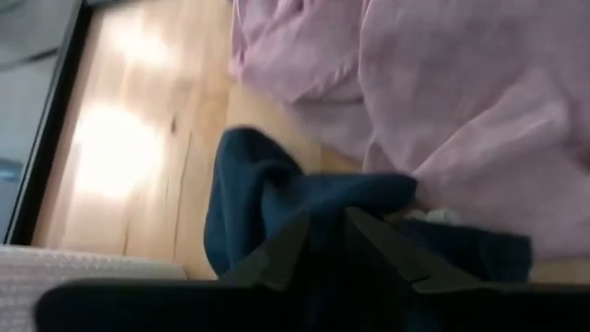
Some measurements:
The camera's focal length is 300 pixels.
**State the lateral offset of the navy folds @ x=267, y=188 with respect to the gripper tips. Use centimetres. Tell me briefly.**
Approximately 2.7 centimetres to the left.

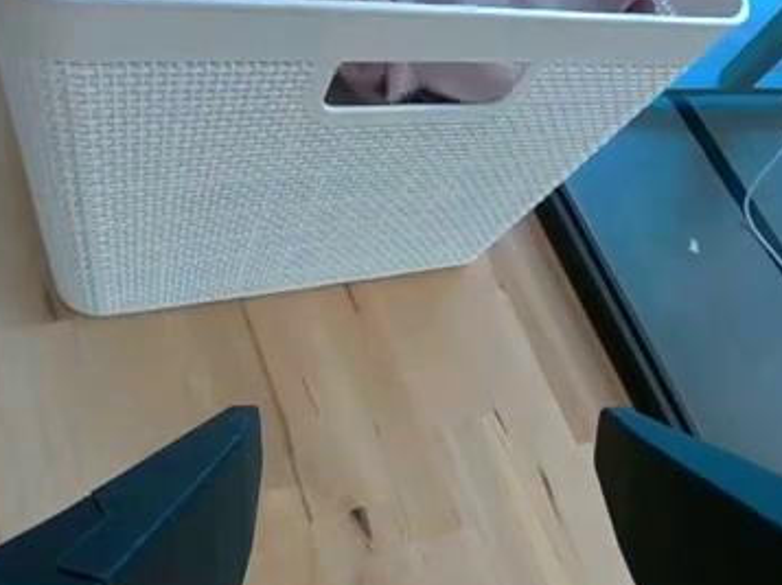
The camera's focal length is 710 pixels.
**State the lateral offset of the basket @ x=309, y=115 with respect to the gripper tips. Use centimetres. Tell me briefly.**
Approximately 3.2 centimetres to the left.

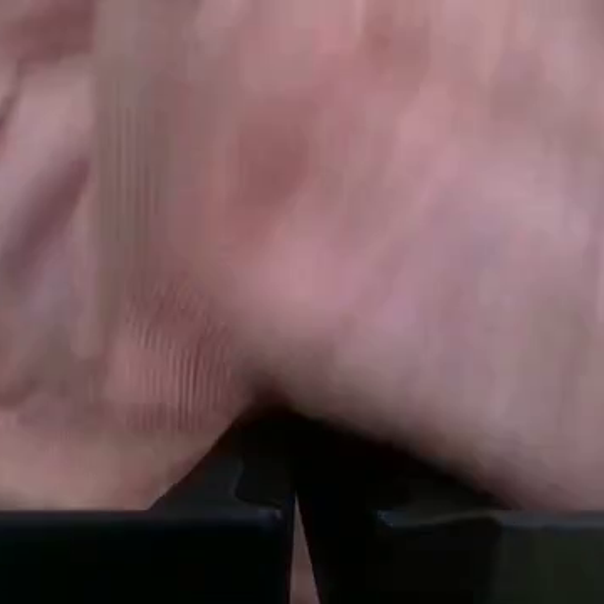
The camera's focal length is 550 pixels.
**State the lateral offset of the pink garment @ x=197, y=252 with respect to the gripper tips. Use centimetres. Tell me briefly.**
Approximately 1.8 centimetres to the left.

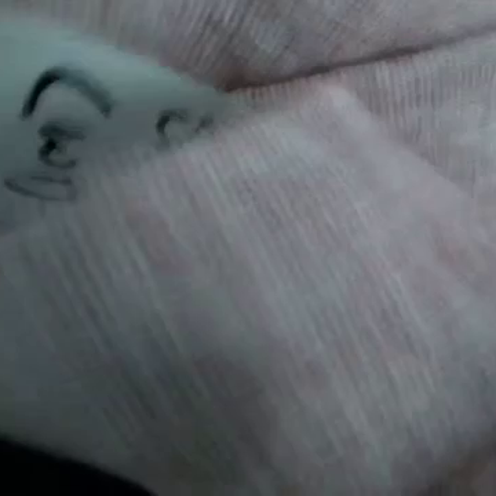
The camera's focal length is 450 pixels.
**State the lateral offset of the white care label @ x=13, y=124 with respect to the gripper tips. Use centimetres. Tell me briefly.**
Approximately 5.0 centimetres to the left.

